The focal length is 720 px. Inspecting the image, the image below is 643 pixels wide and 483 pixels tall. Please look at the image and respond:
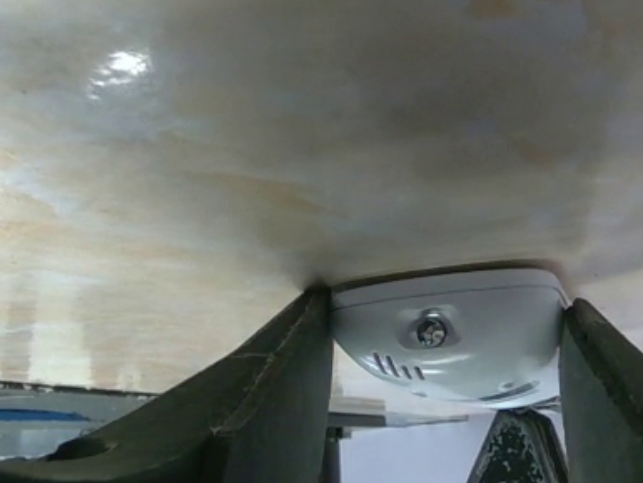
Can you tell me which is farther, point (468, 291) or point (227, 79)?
point (468, 291)

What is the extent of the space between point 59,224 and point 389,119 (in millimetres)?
53

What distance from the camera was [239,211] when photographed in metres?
0.098

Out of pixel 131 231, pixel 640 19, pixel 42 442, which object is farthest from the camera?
pixel 42 442

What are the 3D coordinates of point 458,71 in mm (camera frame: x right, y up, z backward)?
(12, 15, -62)

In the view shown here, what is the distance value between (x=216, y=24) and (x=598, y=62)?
3.2 centimetres

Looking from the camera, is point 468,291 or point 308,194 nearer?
point 308,194

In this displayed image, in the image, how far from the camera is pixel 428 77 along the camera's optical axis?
63 mm

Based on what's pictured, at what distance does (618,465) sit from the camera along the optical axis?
3.37 inches

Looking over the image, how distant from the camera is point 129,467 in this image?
0.065 metres

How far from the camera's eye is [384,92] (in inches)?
2.58

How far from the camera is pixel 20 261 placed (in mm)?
121

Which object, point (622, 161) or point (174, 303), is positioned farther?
point (174, 303)

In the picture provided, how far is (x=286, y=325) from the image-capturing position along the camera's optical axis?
0.404 feet

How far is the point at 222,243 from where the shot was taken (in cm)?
11.3

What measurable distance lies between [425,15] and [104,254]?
0.258ft

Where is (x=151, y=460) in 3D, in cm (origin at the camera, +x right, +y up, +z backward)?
(-1.5, -2.0, -7.0)

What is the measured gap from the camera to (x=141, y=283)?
5.43 inches

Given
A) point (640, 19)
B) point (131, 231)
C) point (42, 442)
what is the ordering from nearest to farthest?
1. point (640, 19)
2. point (131, 231)
3. point (42, 442)

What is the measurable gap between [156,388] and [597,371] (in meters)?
0.252

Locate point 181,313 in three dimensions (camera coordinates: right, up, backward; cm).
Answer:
(-3.0, -1.6, -16.5)

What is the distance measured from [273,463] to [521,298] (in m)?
0.055

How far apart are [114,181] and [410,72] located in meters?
0.041
